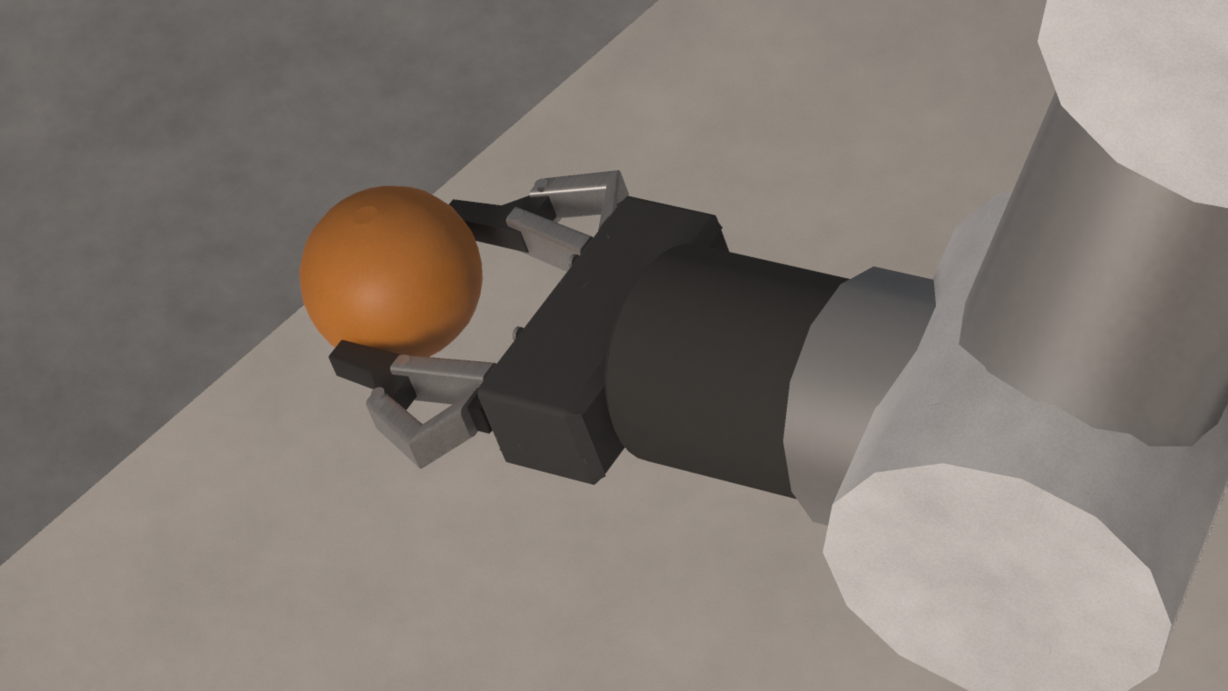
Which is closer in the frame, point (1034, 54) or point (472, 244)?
point (472, 244)

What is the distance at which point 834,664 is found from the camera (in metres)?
1.862

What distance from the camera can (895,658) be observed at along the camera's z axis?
1.860m

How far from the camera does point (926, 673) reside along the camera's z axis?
1854mm

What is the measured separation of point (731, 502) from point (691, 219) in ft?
1.156

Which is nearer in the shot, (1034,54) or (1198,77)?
(1198,77)

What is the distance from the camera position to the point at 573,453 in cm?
155.2

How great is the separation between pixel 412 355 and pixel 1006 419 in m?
0.256

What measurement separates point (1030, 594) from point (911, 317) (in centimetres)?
9.4

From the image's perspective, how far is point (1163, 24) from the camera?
132.8 cm

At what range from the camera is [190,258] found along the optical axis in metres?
3.333

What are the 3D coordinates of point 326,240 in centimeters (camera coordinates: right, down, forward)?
(-9.3, -3.4, 161.0)

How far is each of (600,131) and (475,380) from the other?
507 millimetres

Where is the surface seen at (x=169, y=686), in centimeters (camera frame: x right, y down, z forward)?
(-16.9, 13.0, 189.9)

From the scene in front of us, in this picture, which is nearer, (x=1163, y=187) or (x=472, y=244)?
(x=1163, y=187)

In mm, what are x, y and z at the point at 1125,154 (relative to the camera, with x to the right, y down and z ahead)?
(141, -52, 1371)

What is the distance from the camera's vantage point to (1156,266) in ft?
4.576

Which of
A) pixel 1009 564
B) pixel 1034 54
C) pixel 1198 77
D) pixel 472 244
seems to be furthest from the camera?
pixel 1034 54

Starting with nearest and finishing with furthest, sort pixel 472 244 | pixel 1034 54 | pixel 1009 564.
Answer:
pixel 1009 564
pixel 472 244
pixel 1034 54

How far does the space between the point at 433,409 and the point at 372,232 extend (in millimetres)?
380

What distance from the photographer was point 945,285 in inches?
58.90

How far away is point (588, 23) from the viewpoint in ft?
11.276

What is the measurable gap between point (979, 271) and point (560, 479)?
50.0 centimetres
